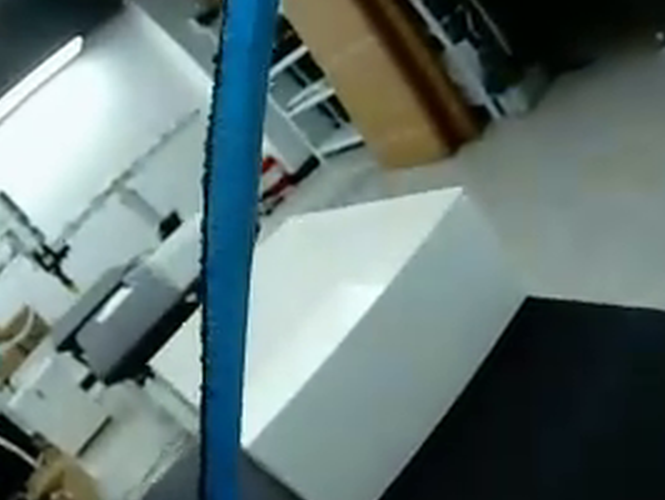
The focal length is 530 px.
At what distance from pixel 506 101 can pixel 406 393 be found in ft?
10.134

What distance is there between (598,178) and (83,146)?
4.242 m

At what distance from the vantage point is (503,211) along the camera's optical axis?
2395 millimetres

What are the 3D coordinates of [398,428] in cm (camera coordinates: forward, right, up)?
(44.2, 6.1, -15.2)

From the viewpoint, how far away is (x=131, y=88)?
15.572 ft

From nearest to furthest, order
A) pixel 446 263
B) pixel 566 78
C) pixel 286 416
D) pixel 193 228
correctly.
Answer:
pixel 286 416, pixel 446 263, pixel 193 228, pixel 566 78

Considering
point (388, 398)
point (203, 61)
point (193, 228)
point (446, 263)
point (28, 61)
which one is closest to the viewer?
point (388, 398)

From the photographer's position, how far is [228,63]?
0.080 metres

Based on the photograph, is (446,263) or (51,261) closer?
(446,263)

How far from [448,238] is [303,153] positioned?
16.541 feet

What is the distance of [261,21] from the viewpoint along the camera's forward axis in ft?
0.264

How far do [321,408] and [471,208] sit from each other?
23.2 centimetres

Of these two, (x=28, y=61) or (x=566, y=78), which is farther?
(x=28, y=61)

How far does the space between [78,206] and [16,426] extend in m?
2.082

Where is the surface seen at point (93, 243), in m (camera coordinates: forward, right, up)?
(4.204, -2.012, 0.103)

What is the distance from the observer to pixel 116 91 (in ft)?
15.352

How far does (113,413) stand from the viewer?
361.3 centimetres

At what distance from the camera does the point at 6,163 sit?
416.0 centimetres

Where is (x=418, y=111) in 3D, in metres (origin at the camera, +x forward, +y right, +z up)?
(3.262, 0.562, 0.883)

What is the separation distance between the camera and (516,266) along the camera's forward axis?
2.008 metres

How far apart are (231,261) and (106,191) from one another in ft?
13.367

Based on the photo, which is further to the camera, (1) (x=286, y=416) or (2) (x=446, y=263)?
(2) (x=446, y=263)

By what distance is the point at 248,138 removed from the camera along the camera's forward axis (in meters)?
0.081
